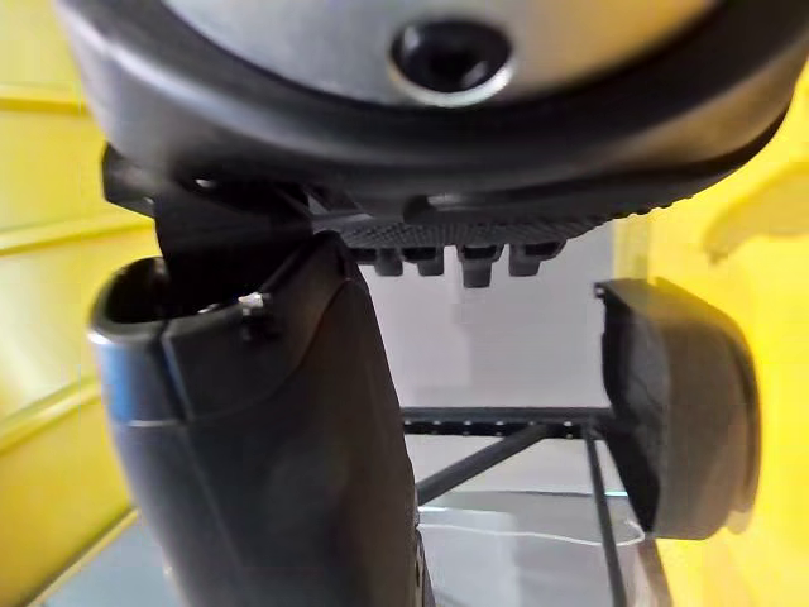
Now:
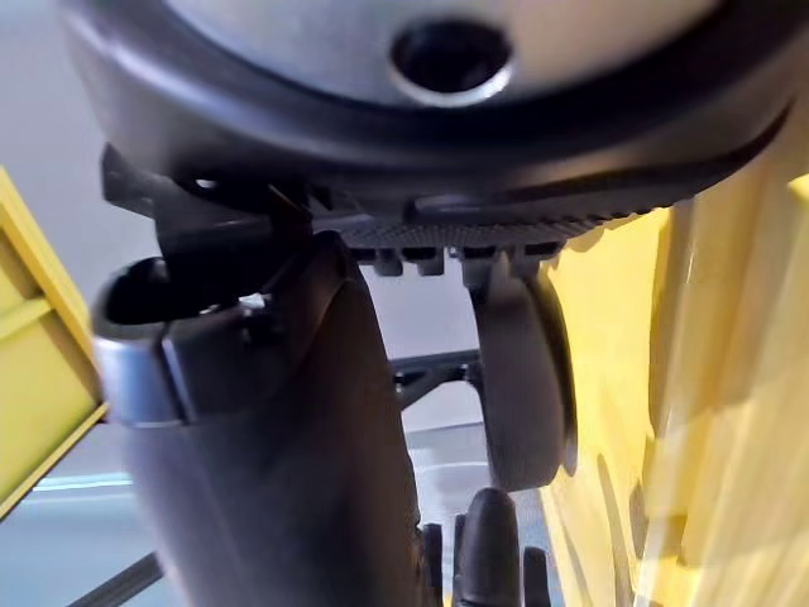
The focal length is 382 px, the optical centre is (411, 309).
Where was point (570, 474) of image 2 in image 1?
[735, 535]
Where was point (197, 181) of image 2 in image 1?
on the gripper
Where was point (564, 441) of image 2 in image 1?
[739, 500]
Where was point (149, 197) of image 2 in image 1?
on the gripper
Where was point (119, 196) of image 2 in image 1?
on the gripper
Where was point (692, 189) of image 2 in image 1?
on the gripper
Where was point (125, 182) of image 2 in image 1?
on the gripper
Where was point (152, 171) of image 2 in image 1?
on the gripper
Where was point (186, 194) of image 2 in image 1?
on the gripper
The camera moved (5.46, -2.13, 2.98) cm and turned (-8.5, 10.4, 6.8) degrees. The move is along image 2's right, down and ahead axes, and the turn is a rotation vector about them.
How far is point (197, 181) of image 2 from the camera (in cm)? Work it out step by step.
Same point in image 1: it moves with the camera, so can't triangulate
Estimated depth ≈ 6.0 cm
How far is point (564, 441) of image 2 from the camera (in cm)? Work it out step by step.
Same point in image 1: (739, 500)
Lens distortion: small
Without the rotation = (739, 500) rotated by (8.5, -10.4, -6.8) degrees = (635, 386)
Disparity in x = 635 - 564 = 71 px
Pixels from centre = 635 - 411 = 224 px
Depth = (focal length · move right - pixels from centre · move ahead) / disparity = (382 · 5.46 - 224 · 2.98) / 71 = (2085.72 - 667.52) / 71 = 1418.2 / 71 = 20.0 cm
